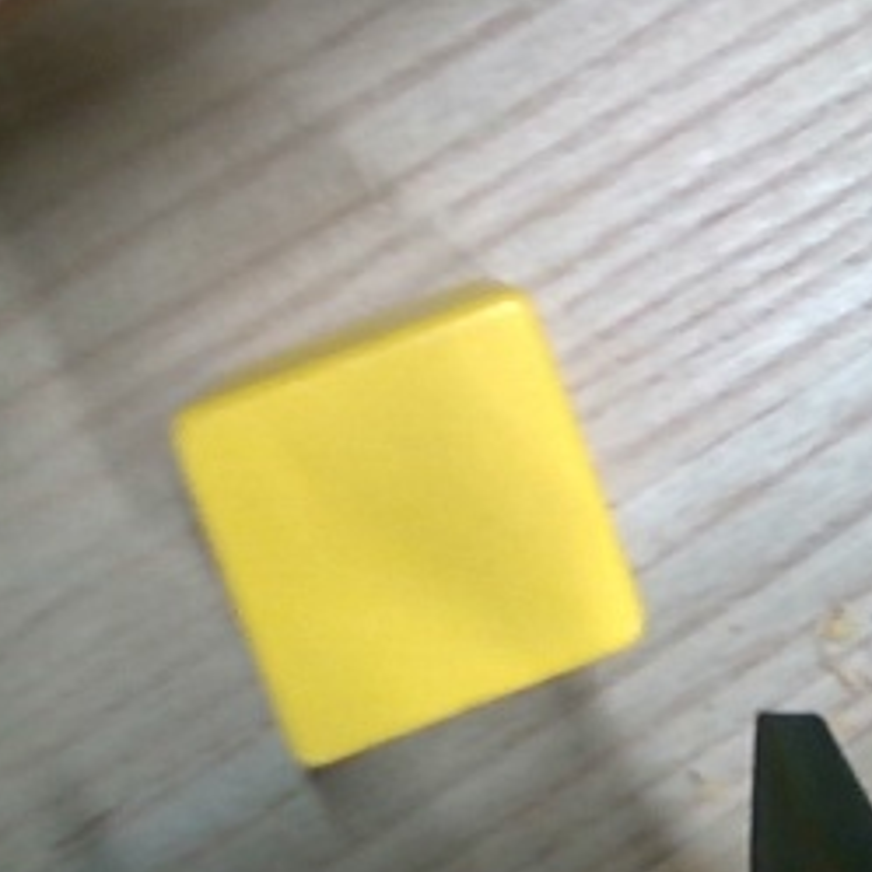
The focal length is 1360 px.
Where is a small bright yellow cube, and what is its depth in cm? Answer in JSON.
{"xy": [397, 492], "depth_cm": 17.2}
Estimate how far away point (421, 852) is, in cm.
22.3
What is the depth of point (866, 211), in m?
0.224
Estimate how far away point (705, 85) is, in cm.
22.2
